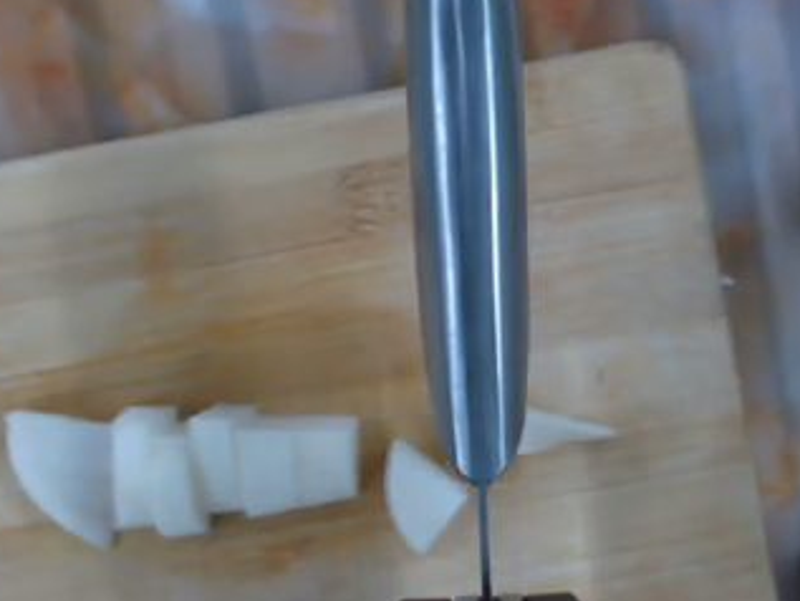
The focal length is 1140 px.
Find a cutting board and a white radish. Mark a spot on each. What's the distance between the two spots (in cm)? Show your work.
Cutting board: at (175, 266), depth: about 31.8 cm
White radish: at (59, 445), depth: about 31.2 cm
Offset in the image plane: about 5.7 cm
Depth offset = 31.8 - 31.2 = 0.6 cm
Straight-line distance = sqrt(offset in the image plane^2 + depth offset^2) = sqrt(5.7^2 + 0.6^2) = 5.7 cm
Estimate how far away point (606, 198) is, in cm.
31.7
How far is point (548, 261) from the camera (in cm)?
31.8
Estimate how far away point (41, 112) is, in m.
0.331
